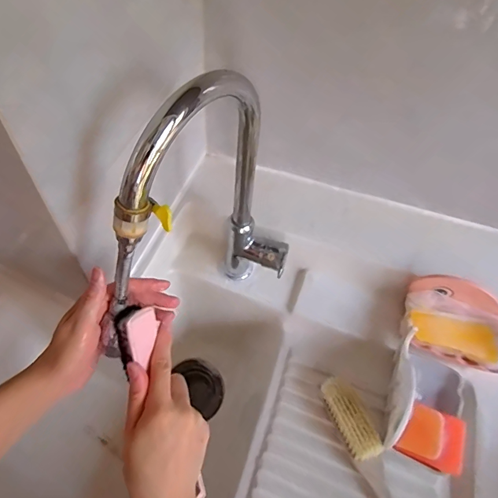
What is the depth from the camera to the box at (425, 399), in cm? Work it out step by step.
Edge pixels: (407, 323), (459, 475)
Physical size across the view ≈ 19.2 cm
Size in the image = √((459 - 407)² + (475 - 323)²) = 161 px
Focal length ≈ 400 px
Distance from the camera = focal length · physical size / size in the image = 400 · 19.2 / 161 = 47.7 cm
